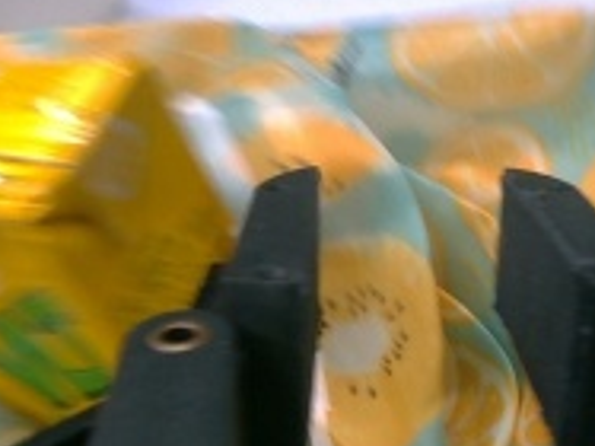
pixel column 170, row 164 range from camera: 5.3 inches.
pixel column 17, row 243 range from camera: 4.5 inches.
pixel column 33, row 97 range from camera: 4.9 inches.
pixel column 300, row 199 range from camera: 3.7 inches.
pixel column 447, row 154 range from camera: 6.9 inches.
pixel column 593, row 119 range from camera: 6.1 inches.
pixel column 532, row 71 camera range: 6.3 inches.
